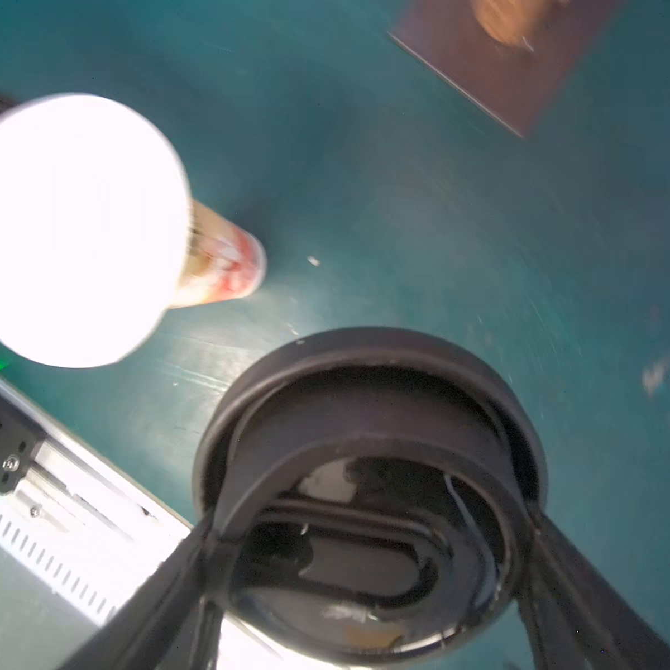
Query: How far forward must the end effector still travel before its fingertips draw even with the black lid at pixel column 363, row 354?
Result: 0.3 in
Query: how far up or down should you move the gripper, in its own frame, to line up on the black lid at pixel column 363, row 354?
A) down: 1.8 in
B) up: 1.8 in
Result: B
